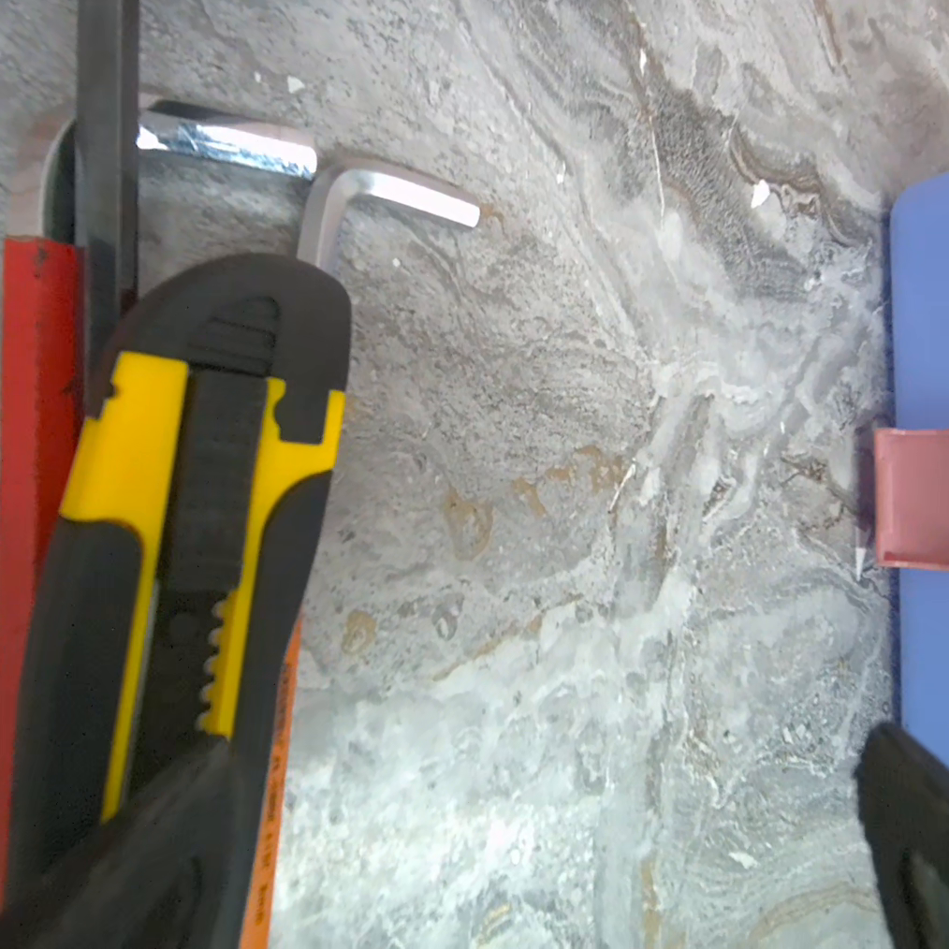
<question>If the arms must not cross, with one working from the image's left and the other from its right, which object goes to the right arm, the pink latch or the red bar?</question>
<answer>the pink latch</answer>
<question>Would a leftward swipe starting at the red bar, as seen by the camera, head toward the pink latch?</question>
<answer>no</answer>
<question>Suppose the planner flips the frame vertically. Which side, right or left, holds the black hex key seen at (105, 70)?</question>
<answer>left</answer>
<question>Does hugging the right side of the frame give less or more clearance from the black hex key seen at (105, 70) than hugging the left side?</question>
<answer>more</answer>
